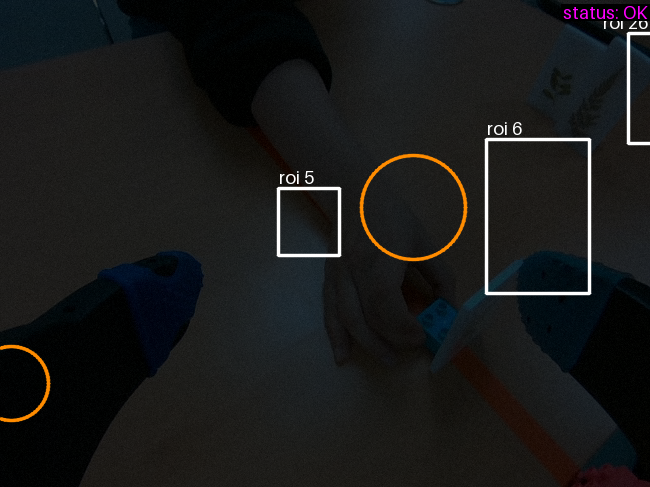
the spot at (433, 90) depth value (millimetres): 490
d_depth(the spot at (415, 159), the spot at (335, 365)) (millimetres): 125
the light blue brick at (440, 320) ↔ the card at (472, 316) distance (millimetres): 63
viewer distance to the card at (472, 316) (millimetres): 243
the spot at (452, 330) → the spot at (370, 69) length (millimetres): 385
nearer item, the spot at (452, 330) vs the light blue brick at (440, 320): spot at (452, 330)
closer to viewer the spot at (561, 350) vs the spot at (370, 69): spot at (561, 350)
